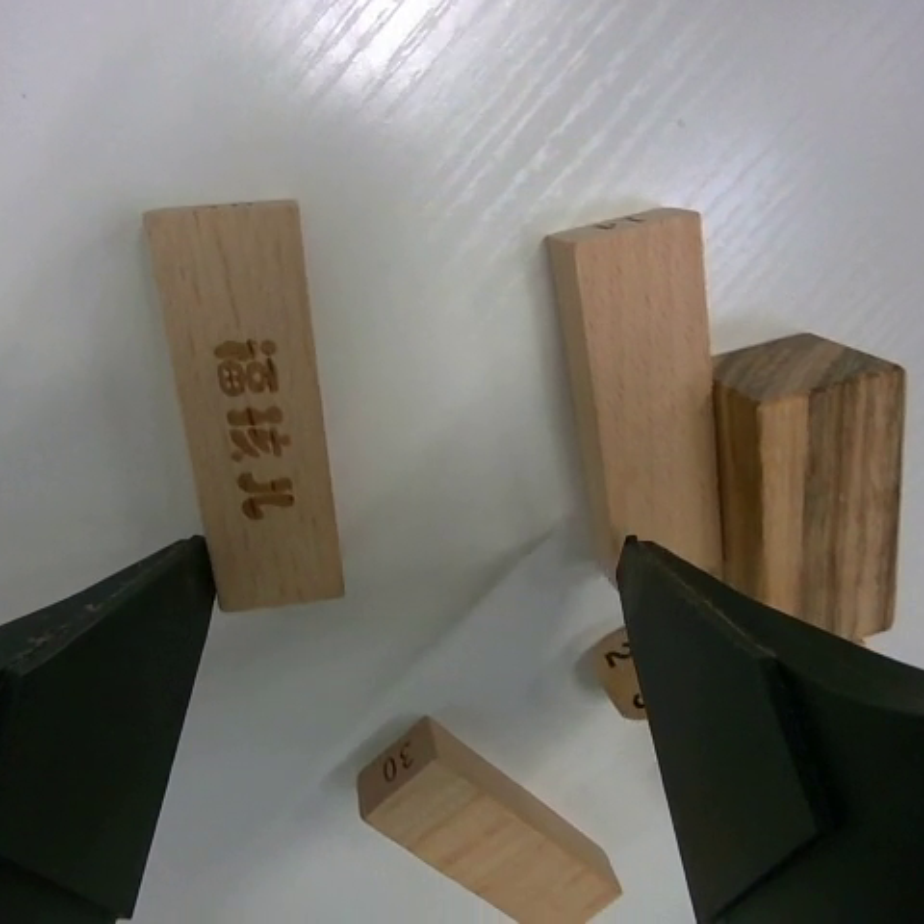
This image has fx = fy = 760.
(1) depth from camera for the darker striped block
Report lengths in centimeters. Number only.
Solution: 14
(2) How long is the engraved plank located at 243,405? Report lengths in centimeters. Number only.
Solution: 7
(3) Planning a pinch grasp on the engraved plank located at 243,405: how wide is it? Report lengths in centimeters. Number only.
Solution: 2
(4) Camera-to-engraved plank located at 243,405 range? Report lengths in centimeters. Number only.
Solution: 13
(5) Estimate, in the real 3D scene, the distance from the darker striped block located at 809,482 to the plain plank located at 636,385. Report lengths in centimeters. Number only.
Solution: 4
